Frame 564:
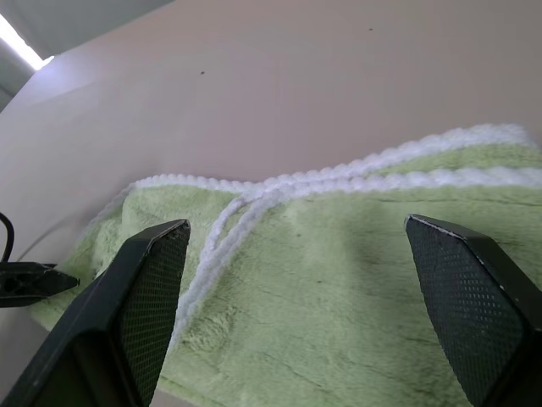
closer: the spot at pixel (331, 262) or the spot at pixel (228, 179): The spot at pixel (331, 262)
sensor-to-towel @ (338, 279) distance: 5.0 inches
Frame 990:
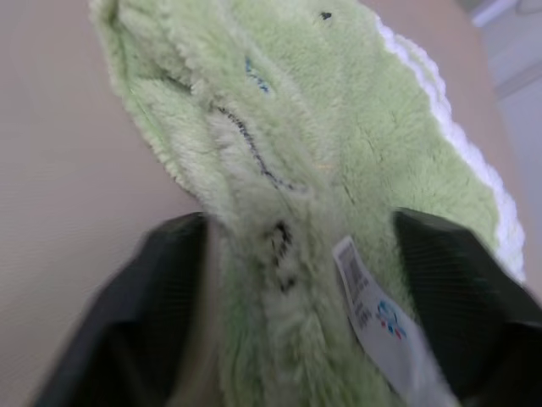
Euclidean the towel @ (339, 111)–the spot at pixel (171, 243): 2.9 inches
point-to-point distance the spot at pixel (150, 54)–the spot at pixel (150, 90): 0.3 inches
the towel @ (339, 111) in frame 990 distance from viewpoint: 4.5 inches
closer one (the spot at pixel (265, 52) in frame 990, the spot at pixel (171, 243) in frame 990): The spot at pixel (171, 243) in frame 990
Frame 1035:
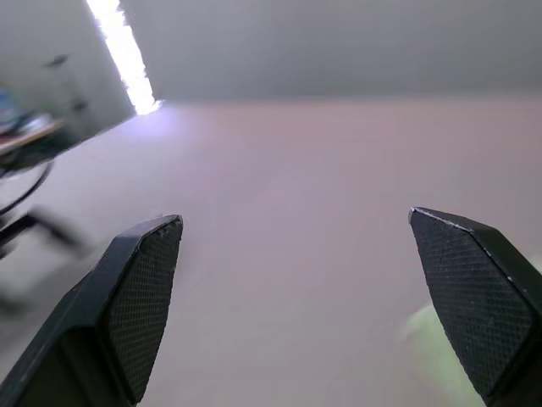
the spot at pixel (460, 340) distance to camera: 3.0 inches
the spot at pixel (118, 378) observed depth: 2.5 inches
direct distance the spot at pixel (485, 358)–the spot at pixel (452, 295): 0.6 inches
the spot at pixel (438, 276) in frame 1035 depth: 3.4 inches
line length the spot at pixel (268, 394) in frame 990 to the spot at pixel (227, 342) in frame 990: 0.6 inches
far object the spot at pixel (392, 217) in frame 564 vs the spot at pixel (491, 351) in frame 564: The spot at pixel (392, 217) in frame 564
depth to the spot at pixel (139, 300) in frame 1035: 2.7 inches
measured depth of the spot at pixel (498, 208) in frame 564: 4.3 inches
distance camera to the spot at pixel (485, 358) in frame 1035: 2.7 inches
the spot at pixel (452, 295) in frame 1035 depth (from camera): 3.2 inches
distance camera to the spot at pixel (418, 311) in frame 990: 3.1 inches
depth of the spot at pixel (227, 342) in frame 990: 3.0 inches
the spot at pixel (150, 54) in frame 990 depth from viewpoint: 3.4 inches
